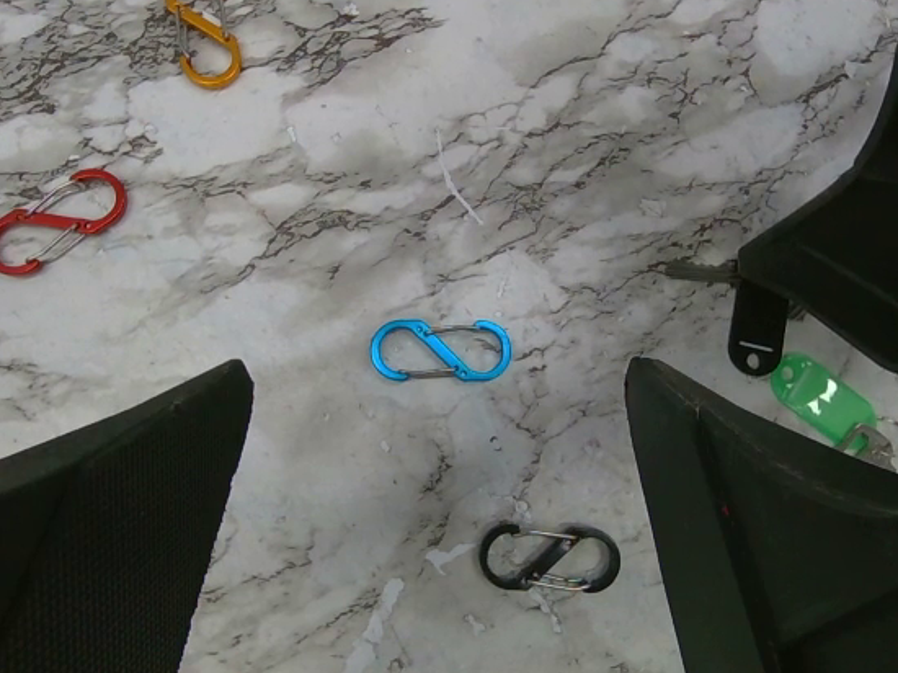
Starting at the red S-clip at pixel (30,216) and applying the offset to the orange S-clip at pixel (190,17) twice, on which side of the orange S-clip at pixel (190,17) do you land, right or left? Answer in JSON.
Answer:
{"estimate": "right"}
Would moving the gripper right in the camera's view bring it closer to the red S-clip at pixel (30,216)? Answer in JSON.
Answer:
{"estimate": "no"}
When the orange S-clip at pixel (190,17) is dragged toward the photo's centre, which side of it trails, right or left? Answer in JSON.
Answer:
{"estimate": "left"}
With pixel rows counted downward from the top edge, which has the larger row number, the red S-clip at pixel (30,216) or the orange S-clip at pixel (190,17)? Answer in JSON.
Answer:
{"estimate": "the red S-clip"}
